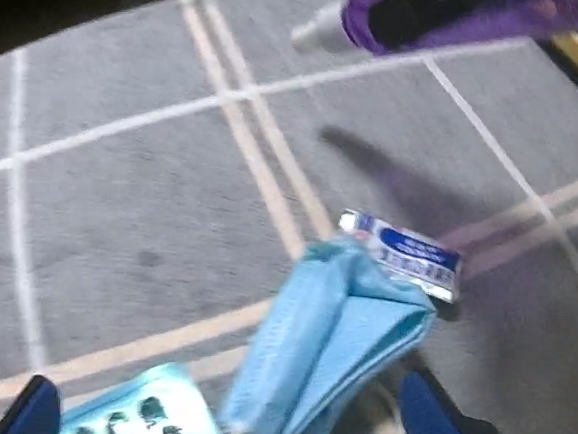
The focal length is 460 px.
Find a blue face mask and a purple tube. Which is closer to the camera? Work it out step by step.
Blue face mask: pixel (339, 321), depth ≈ 15.1 cm
Purple tube: pixel (545, 7), depth ≈ 9.3 cm
Depths: 9.3 < 15.1
Closer: purple tube
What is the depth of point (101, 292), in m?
0.184
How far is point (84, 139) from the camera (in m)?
0.224
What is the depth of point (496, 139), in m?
0.219
